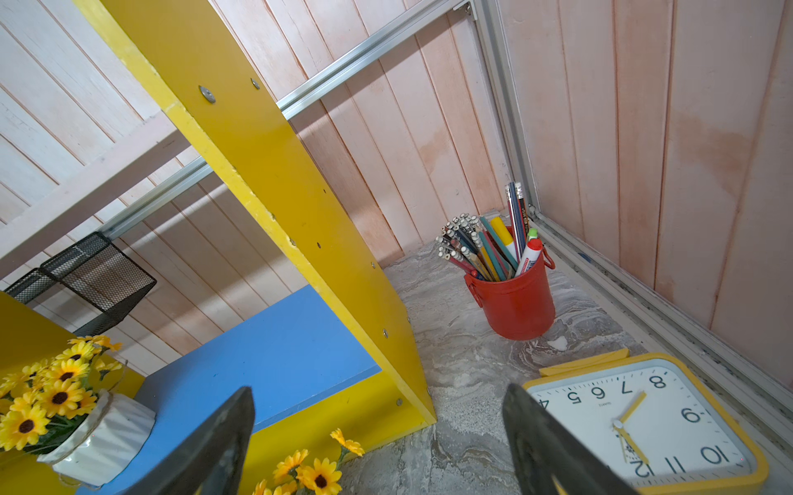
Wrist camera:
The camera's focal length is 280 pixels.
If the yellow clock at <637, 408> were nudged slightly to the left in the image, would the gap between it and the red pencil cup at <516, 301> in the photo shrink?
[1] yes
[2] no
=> 1
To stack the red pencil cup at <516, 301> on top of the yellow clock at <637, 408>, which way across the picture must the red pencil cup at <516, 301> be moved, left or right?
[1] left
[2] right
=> 2
